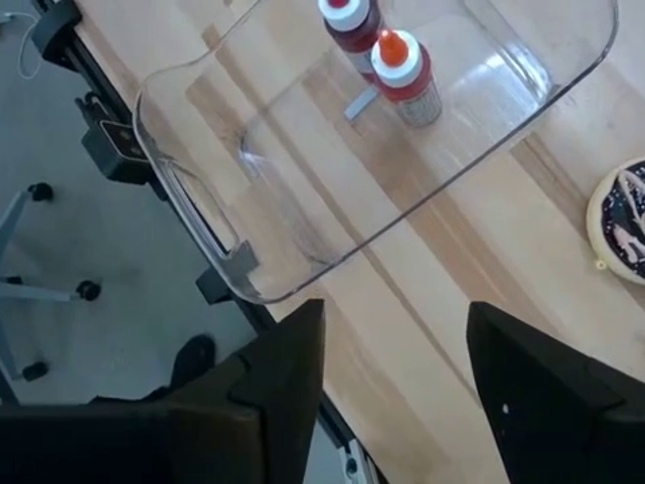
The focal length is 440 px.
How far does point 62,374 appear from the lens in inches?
63.73

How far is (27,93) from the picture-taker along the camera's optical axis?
1651 mm

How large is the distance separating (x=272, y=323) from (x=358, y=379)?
8.9 cm

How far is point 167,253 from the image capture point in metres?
1.45

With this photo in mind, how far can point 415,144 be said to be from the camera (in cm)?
33.5

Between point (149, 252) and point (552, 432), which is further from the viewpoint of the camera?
point (149, 252)

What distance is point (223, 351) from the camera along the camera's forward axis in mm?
1378

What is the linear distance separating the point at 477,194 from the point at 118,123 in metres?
0.32

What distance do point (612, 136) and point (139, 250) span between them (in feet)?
4.74

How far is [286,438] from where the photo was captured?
0.237 feet

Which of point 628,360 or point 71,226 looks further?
point 71,226

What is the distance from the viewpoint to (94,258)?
1554 millimetres

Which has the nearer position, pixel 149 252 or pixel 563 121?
pixel 563 121

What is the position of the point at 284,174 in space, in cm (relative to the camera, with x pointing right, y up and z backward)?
(-3.2, 5.7, -37.5)

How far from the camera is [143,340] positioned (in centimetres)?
148.6

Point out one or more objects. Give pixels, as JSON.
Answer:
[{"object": "clear container", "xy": [328, 202]}]

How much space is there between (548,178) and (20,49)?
1946mm

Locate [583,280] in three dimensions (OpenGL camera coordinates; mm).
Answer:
(185, -27, -294)
